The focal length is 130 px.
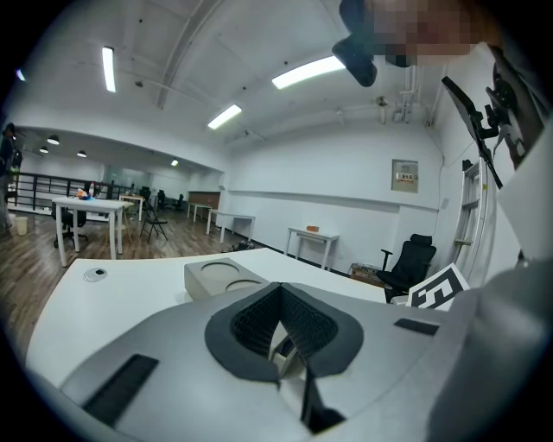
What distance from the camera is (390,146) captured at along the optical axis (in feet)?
5.510

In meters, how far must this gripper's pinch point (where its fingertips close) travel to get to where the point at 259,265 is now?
0.391

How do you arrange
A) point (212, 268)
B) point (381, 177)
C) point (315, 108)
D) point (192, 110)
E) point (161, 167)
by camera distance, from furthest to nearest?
point (161, 167)
point (192, 110)
point (315, 108)
point (381, 177)
point (212, 268)

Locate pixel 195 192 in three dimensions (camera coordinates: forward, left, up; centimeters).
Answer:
(527.1, 376.1, 118.5)

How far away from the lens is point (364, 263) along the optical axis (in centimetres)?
197.3

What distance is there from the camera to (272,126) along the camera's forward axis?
272.1cm

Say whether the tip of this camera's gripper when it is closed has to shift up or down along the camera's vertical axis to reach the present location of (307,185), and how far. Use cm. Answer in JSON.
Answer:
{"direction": "up", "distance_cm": 74.1}

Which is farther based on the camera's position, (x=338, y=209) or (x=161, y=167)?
(x=161, y=167)

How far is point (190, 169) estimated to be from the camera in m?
5.049

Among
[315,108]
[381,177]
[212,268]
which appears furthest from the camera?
[315,108]

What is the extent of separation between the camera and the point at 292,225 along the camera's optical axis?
2.892 m

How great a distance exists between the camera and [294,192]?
9.228 ft

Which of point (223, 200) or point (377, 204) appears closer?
point (377, 204)

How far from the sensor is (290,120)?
2435mm

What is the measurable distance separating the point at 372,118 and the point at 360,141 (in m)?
0.562

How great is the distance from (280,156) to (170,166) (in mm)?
4824

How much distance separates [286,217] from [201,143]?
3475 millimetres

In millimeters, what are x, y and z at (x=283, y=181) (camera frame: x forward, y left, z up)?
(2987, -107, 855)

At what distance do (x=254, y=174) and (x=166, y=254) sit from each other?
2.865 metres

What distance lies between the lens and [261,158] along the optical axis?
3.456m

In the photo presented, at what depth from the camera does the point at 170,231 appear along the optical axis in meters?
2.696

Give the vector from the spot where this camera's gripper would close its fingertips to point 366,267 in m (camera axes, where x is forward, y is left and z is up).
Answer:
(1.630, -1.343, -0.705)

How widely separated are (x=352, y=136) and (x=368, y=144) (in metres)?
0.341

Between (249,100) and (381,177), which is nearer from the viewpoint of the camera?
(381,177)

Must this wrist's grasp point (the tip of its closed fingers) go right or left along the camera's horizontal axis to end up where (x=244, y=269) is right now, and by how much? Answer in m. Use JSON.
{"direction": "left", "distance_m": 0.084}

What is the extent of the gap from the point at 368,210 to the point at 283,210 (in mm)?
1767

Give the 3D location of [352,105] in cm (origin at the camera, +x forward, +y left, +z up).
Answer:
(164.6, -125.7, 192.8)
